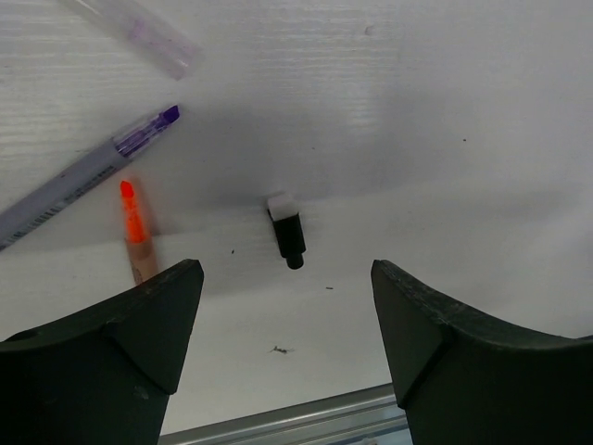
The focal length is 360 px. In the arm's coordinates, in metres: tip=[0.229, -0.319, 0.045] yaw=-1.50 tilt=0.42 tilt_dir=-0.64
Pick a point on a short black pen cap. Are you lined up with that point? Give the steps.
Short black pen cap: pixel (285, 233)
Spot straight below the gripper: (272, 235)
Gap right in the picture ≈ 0.007 m
Gap up in the picture ≈ 0.001 m
Picture right, in the arm's axes = (cos(yaw), sin(yaw)) = (cos(-1.50), sin(-1.50)) = (0.071, -0.997)
Picture up, in the arm's axes = (-sin(yaw), cos(yaw)) = (0.997, 0.071)
Move = gap right × picture right + gap up × picture up = 0.007 × (0.071, -0.997) + 0.001 × (0.997, 0.071) = (0.001, -0.007) m
Target = tip + move = (0.229, -0.319) + (0.001, -0.007) = (0.230, -0.326) m
Distance to move = √(0.001² + (-0.007)²) = 0.007 m
Lined up (within 0.02 m)? 0.007 < 0.02, so yes
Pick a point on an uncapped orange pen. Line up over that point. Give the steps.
Uncapped orange pen: pixel (135, 222)
Spot straight below the gripper: (272, 235)
Gap right in the picture ≈ -0.056 m
Gap up in the picture ≈ 0.016 m
Picture right, in the arm's axes = (cos(yaw), sin(yaw)) = (cos(-1.50), sin(-1.50)) = (0.071, -0.997)
Picture up, in the arm's axes = (-sin(yaw), cos(yaw)) = (0.997, 0.071)
Move = gap right × picture right + gap up × picture up = -0.056 × (0.071, -0.997) + 0.016 × (0.997, 0.071) = (0.012, 0.057) m
Target = tip + move = (0.229, -0.319) + (0.012, 0.057) = (0.241, -0.262) m
Distance to move = √(0.012² + 0.057²) = 0.058 m
Lined up to begin with (within 0.02 m)? 0.058 ≥ 0.02, so no
